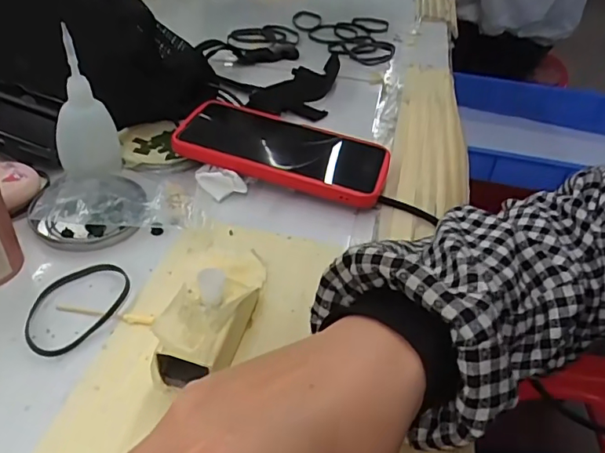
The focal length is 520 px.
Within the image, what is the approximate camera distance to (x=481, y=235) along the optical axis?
285 millimetres

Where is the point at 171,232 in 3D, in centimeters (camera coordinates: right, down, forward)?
(-9.0, 0.4, 35.5)

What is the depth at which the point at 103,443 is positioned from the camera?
0.794 feet

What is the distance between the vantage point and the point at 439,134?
1.628 feet

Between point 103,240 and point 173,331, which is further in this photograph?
point 103,240

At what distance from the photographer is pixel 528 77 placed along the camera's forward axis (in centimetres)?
141.7

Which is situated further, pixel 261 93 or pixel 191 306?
pixel 261 93

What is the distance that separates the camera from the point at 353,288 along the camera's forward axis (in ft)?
0.80

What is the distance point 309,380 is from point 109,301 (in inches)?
6.66

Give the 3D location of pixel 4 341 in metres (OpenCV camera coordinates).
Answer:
(-0.166, 0.064, 0.282)

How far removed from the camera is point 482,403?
7.89 inches

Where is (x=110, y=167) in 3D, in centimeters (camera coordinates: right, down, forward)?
(-15.0, -4.6, 39.9)

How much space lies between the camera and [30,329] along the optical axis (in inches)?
11.42

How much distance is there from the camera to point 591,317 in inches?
11.71

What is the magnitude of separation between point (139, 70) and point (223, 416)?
355 millimetres

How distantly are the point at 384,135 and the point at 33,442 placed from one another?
37.9cm

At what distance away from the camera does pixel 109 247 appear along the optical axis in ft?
1.13

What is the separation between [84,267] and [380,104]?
352mm

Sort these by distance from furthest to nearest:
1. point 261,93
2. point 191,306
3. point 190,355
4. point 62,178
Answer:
point 261,93 > point 62,178 > point 191,306 > point 190,355

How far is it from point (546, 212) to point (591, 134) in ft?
3.57

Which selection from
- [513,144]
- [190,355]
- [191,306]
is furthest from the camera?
[513,144]

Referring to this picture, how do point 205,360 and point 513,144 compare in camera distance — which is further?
point 513,144

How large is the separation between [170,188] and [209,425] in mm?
245
